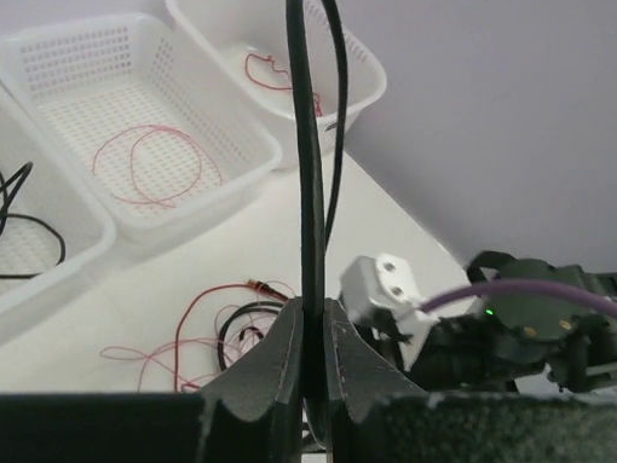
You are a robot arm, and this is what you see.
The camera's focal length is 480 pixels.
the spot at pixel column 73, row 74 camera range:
73.6cm.
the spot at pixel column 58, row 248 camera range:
60.6cm.
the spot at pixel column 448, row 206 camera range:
89.0cm.
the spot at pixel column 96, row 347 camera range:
56.1cm.
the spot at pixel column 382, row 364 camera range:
9.1cm.
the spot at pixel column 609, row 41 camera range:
61.7cm.
